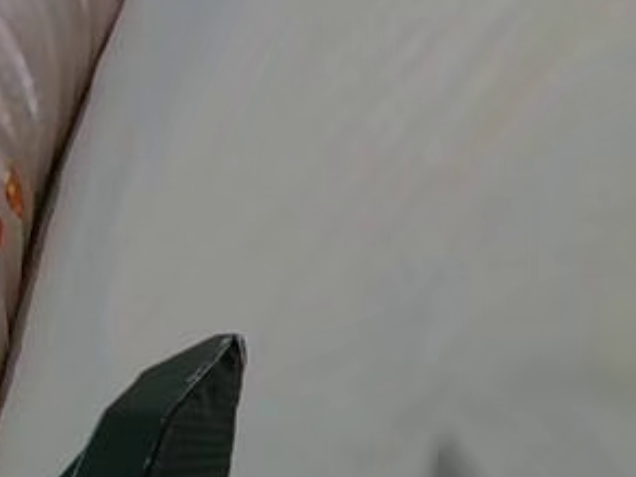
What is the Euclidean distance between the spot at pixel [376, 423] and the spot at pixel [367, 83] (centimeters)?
12.8 centimeters.
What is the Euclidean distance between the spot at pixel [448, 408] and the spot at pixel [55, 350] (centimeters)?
32.4 centimeters.
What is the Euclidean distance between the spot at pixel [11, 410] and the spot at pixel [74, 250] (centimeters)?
9.6 centimeters.
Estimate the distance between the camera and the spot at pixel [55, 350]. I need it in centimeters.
46.3 centimeters.
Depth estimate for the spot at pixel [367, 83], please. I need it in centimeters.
28.6 centimeters.
